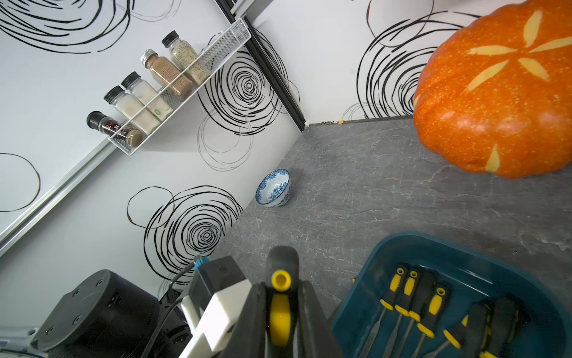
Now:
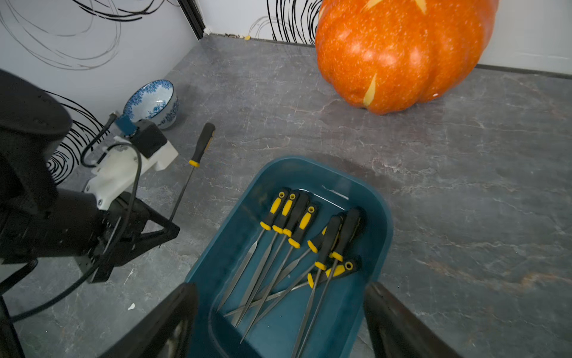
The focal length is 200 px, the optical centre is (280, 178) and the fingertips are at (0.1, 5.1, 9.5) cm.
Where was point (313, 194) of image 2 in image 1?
[439, 272]
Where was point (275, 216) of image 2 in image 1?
[396, 295]
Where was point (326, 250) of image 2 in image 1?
[473, 348]
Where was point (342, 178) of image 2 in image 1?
[478, 259]
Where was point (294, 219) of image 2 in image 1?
[421, 300]
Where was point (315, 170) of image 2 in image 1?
[438, 247]
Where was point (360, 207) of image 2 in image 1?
[514, 296]
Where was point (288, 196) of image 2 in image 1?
[408, 273]
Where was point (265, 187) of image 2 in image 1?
[381, 262]
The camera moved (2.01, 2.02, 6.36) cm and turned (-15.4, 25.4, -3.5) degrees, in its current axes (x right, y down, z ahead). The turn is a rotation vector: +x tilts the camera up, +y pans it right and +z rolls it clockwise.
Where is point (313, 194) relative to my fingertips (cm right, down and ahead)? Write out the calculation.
In image 1: (439, 272)
Lens distortion: small, but non-square pixels can throw off triangulation
Depth ≈ 29.5 cm
Right of the camera ≈ 5.0 cm
Down from the camera ≈ 2.2 cm
From the fingertips = (right, down, depth) - fingertips = (5.0, 2.2, 29.5) - (0.1, 5.1, 9.5) = (4.9, -2.9, 20.0) cm
Would the fingertips close on that exact spot? no
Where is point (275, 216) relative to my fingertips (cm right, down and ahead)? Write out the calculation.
In image 1: (396, 295)
Lens distortion: small, but non-square pixels can throw off triangulation
Depth ≈ 28.3 cm
Right of the camera ≈ -0.6 cm
Down from the camera ≈ 5.0 cm
From the fingertips = (right, down, depth) - fingertips = (-0.6, 5.0, 28.3) - (0.1, 5.1, 9.5) = (-0.7, -0.1, 18.8) cm
Would the fingertips close on that exact spot? no
